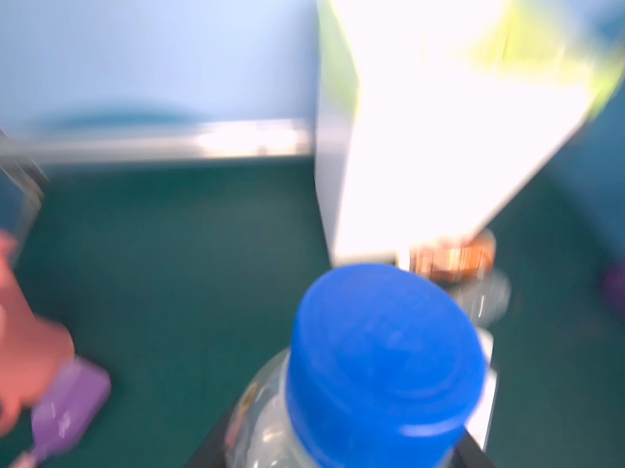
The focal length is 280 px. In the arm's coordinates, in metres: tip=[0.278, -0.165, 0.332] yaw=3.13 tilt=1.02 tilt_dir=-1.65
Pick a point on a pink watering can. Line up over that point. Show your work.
Pink watering can: pixel (3, 352)
Spot straight below the gripper: (299, 418)
Gap right in the image ≈ -0.319 m
Gap up in the image ≈ 0.055 m
Image right, in the arm's axes = (cos(yaw), sin(yaw)) = (cos(3.13), sin(3.13)) = (-1.000, 0.012)
Image up, in the arm's axes = (-sin(yaw), cos(yaw)) = (-0.012, -1.000)
Move = gap right * image right + gap up * image up = -0.319 * (-1.000, 0.012) + 0.055 * (-0.012, -1.000) = (0.318, -0.059) m
Goal = tip + move = (0.278, -0.165) + (0.318, -0.059) = (0.596, -0.224) m
Length of the move = sqrt(0.318^2 + (-0.059)^2) = 0.323 m
Lined up to begin with (within 0.02 m)? 0.323 >= 0.02, so no
